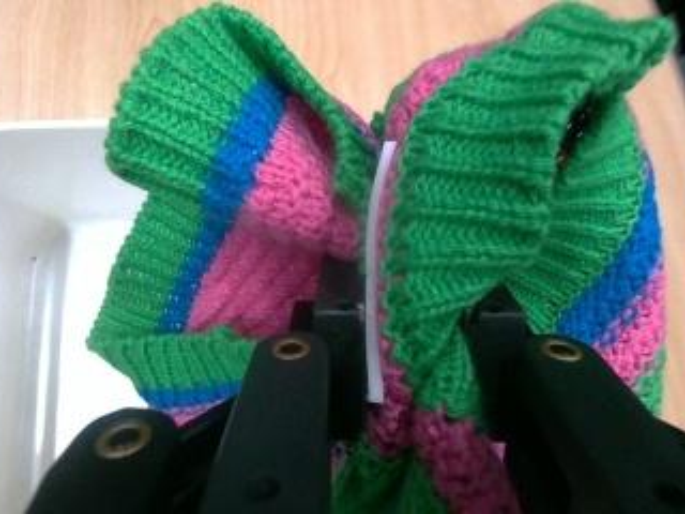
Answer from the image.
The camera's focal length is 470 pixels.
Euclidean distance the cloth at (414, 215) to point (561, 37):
4 cm
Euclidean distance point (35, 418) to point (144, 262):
21 cm
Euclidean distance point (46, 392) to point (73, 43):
22 cm
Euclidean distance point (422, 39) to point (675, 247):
28 cm
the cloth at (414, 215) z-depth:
8 cm
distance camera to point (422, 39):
39 cm
